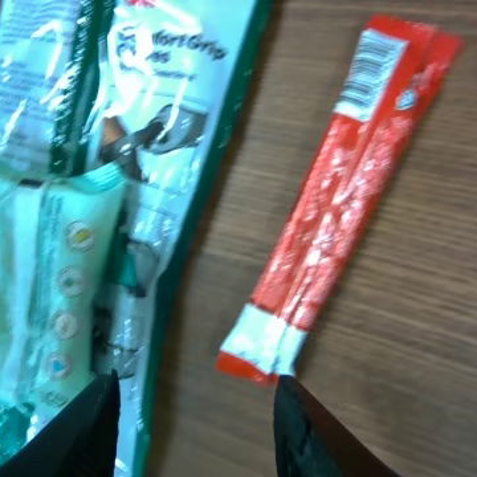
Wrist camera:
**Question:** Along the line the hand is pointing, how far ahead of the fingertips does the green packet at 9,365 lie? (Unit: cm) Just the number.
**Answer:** 7.8

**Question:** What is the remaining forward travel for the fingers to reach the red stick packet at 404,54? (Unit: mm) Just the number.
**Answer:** 98

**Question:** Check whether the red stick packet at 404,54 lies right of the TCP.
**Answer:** Yes.

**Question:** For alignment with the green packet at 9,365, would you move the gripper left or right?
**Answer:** left

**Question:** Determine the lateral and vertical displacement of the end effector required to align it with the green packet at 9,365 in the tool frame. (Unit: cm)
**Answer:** 8.4 to the left, 6.1 down

